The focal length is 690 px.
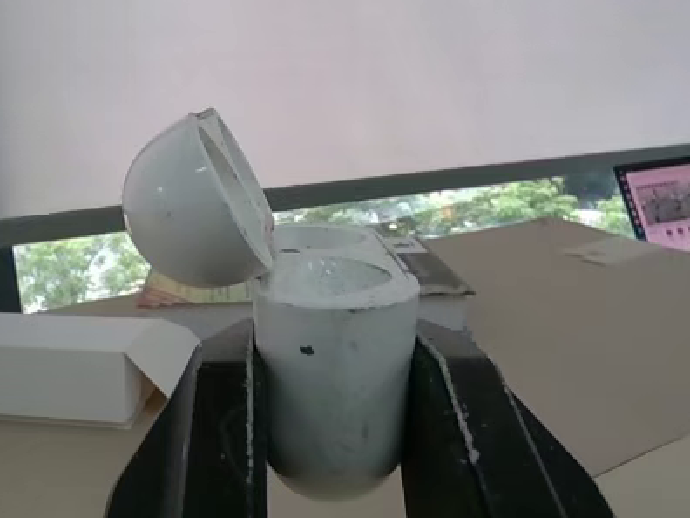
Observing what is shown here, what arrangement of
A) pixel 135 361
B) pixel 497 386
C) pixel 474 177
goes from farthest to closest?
pixel 474 177
pixel 135 361
pixel 497 386

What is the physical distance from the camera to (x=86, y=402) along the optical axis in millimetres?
356

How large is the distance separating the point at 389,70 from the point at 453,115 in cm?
11.4

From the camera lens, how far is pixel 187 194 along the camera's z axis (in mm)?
77

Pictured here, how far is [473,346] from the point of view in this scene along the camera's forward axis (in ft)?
0.282

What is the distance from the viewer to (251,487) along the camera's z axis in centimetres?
6.3

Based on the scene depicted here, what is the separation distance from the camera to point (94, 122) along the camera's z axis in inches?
26.67

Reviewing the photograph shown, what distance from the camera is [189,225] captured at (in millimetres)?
77

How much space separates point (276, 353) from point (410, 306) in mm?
17

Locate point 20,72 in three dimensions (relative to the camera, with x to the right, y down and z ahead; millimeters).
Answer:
(-308, -178, 632)

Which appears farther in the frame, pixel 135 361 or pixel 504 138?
pixel 504 138

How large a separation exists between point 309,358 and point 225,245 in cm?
1.6

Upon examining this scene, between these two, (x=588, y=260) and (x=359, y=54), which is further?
(x=359, y=54)

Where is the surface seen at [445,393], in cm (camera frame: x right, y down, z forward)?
(1.1, 1.5, 7.5)

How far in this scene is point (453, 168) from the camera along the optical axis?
919mm

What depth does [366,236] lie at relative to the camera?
103 millimetres

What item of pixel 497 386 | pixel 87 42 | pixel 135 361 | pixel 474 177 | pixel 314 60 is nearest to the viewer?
pixel 497 386

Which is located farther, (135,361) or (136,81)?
(136,81)

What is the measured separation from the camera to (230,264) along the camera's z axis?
3.18 inches

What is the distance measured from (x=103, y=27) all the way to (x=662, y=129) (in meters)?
0.841

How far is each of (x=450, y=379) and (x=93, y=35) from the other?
680 mm

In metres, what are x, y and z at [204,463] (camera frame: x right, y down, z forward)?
(-0.013, 0.020, 0.064)

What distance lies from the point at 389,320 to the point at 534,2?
94.6cm
